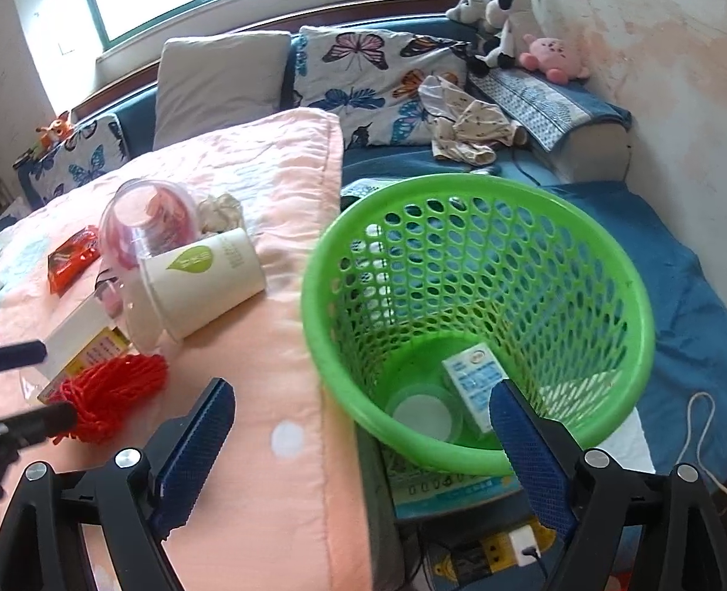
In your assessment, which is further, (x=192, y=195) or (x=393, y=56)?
(x=393, y=56)

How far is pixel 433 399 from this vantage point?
43.6 cm

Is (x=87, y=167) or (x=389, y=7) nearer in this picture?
(x=87, y=167)

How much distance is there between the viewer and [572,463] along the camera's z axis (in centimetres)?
6.8

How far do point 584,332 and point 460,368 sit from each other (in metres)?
0.163

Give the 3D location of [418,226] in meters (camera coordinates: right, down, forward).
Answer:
(0.056, -0.070, 0.362)

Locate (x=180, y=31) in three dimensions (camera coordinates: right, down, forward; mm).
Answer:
(-991, -1413, 1377)

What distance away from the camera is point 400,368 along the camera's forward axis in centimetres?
46.8

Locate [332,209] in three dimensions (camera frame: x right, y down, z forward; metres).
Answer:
(-0.032, -0.089, 0.366)

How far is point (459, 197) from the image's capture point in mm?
333

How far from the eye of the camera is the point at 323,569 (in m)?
0.148

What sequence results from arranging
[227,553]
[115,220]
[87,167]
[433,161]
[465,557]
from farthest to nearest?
[87,167], [433,161], [465,557], [115,220], [227,553]

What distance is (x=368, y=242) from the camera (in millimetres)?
320

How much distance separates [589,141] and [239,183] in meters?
0.804

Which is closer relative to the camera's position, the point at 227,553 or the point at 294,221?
the point at 227,553

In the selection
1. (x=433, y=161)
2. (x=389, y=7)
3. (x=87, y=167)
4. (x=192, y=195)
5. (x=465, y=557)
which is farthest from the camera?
(x=389, y=7)

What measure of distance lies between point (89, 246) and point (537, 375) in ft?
1.930

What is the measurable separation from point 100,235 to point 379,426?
24.5 centimetres

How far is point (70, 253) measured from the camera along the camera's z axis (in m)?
0.364

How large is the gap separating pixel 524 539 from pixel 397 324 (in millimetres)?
305

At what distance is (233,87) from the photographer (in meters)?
1.021

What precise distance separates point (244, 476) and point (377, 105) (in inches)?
43.42

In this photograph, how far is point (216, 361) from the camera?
0.246m
